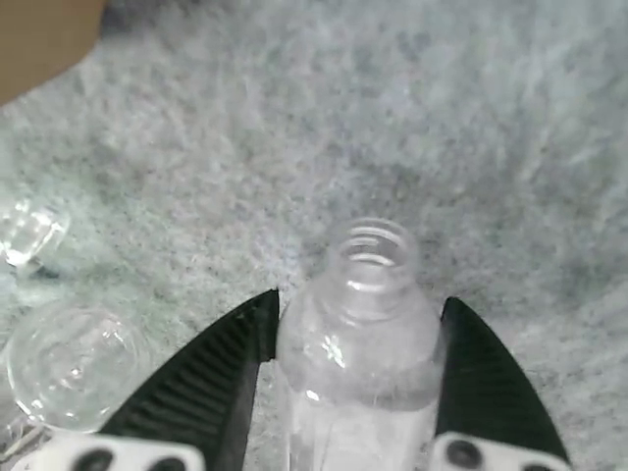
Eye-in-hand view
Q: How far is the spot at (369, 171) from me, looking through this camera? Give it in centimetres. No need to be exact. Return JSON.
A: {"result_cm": 10}
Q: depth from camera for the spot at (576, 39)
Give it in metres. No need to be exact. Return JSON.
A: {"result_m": 0.08}
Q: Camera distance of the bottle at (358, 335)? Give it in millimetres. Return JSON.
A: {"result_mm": 117}
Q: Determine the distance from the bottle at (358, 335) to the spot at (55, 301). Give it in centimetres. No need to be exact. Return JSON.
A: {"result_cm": 11}
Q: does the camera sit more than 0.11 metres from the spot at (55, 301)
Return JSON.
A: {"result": true}
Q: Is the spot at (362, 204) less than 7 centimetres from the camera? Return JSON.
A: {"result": false}
